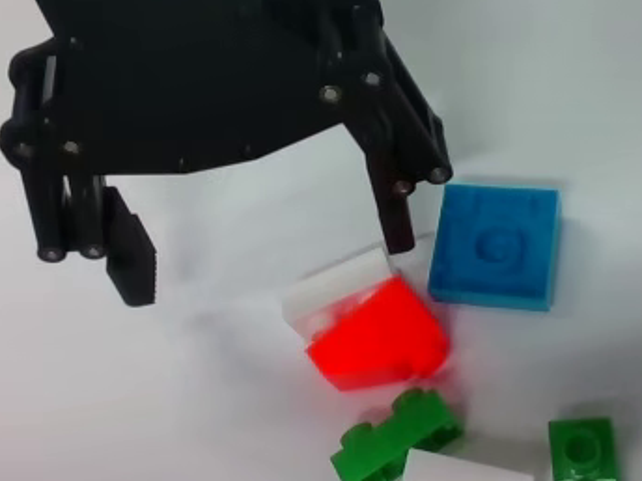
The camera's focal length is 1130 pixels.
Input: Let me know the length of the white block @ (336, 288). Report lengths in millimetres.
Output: about 31mm
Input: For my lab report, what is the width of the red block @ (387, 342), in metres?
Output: about 0.02m
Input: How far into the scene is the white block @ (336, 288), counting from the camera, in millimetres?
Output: about 300mm
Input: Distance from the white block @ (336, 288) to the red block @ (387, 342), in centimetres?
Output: about 2cm
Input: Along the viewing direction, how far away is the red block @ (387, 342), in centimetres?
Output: about 29cm
